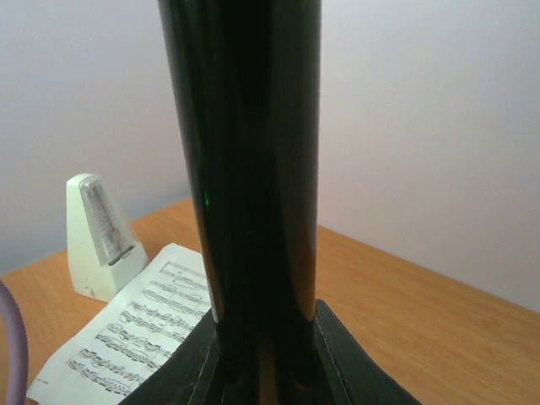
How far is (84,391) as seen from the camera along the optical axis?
38.6 centimetres

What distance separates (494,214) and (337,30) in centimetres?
37.6

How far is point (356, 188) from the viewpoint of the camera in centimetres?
62.9

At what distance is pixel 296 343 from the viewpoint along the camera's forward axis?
0.070 metres

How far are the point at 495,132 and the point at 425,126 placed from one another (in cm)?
9.2

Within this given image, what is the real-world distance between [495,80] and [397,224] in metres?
0.271

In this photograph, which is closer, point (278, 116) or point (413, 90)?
point (278, 116)

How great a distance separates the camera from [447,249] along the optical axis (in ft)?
1.800

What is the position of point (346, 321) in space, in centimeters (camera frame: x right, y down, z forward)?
(11.5, 17.7, 48.4)

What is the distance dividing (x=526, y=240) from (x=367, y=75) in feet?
1.108

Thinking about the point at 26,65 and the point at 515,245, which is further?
the point at 26,65

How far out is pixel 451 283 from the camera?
54.8 cm

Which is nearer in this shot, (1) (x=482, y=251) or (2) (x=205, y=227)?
(2) (x=205, y=227)

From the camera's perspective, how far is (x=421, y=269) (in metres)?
0.583

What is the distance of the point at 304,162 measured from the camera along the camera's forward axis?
5.5cm

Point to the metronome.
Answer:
(97, 236)

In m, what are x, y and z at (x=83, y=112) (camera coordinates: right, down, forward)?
(-0.384, -0.183, 0.688)

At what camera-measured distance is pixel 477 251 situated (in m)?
0.517
